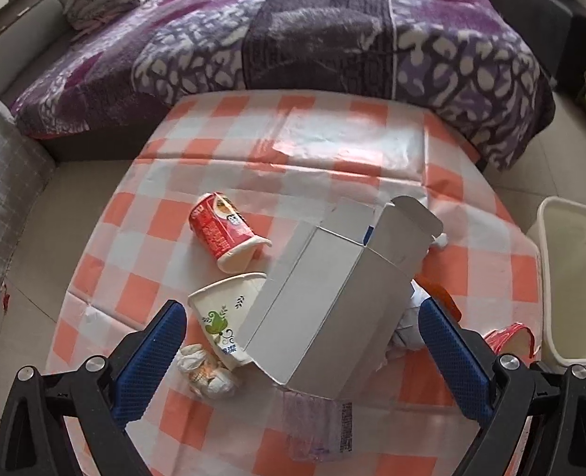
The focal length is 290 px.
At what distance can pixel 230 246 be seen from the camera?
276 mm

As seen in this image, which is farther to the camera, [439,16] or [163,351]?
[439,16]

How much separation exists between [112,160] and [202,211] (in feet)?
2.707

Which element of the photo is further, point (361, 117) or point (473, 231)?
point (361, 117)

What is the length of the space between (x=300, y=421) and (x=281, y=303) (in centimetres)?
13.2

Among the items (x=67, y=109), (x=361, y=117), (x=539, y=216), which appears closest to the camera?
(x=539, y=216)

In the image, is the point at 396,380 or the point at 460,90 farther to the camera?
the point at 460,90

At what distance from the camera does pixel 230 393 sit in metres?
0.235

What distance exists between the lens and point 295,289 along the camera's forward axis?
0.197 metres

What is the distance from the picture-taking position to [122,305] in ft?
1.033

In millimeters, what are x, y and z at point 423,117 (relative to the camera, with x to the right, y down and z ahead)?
(196, -180, 376)

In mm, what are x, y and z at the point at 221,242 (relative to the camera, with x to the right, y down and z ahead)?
(-71, 4, 279)

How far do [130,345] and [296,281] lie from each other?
0.132 m

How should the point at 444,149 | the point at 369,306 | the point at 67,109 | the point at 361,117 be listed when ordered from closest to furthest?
the point at 369,306 < the point at 444,149 < the point at 361,117 < the point at 67,109

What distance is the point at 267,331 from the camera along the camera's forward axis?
0.193m

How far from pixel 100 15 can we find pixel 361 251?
1.800 metres

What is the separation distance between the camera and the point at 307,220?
0.323m

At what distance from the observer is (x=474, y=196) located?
0.310 metres

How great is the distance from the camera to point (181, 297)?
307 millimetres

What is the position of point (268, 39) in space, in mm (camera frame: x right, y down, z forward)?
(-45, -334, 405)

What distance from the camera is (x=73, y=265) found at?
706mm

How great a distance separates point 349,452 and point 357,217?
0.600 ft

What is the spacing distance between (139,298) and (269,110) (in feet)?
1.077
